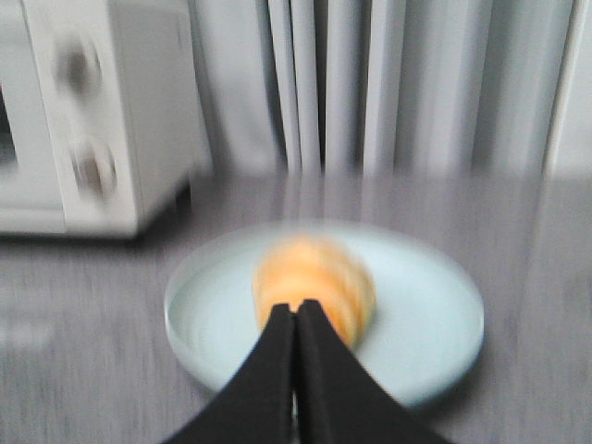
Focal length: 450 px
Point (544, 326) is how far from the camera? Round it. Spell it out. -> Thirty-one centimetres
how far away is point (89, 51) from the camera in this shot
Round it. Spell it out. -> Thirty-five centimetres
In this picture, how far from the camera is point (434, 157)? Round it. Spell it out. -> Sixty-eight centimetres
